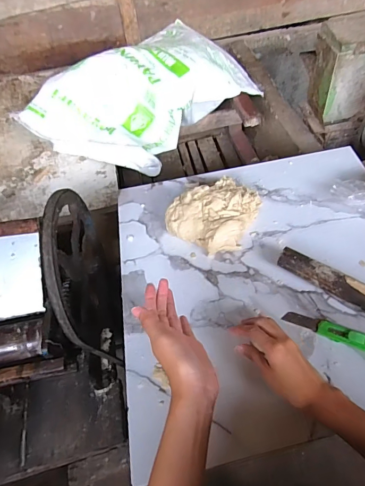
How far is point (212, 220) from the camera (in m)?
0.59
